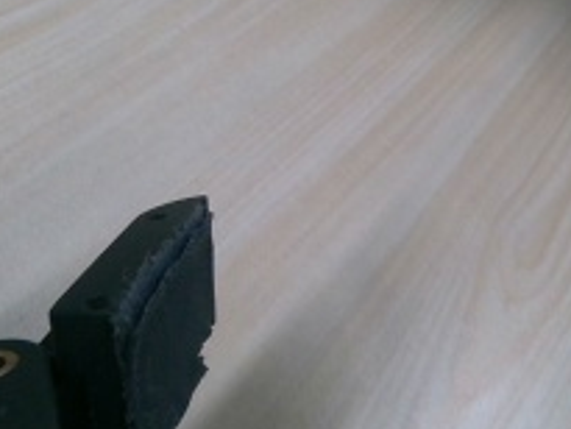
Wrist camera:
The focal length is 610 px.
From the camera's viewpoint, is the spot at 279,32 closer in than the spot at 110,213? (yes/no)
no
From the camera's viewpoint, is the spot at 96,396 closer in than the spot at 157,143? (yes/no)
yes
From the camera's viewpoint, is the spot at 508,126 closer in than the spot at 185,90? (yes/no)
no
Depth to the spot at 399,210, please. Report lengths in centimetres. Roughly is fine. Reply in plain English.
From the lens, the spot at 399,210 is about 18 centimetres away.
